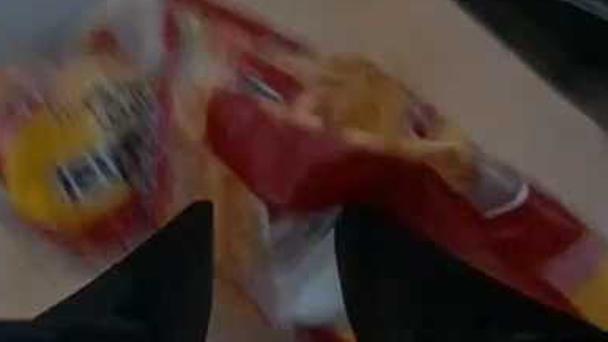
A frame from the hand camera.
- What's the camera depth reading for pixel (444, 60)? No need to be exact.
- ~11 inches.
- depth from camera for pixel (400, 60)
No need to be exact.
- ~11 inches.
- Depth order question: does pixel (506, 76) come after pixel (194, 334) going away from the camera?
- Yes.
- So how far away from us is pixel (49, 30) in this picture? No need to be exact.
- ~9 inches.
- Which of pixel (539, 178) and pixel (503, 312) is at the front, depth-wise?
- Pixel (503, 312).
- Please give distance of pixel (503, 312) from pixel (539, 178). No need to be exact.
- ~8 inches.
